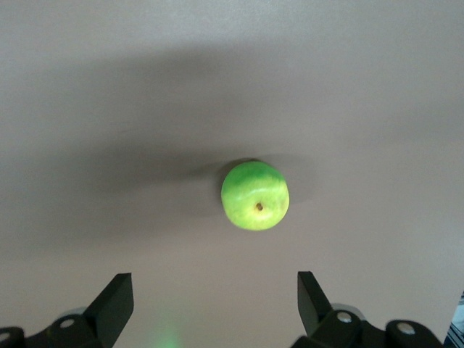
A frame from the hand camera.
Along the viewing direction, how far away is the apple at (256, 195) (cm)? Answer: 31.4 centimetres
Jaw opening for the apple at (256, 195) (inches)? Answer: 3.1 inches
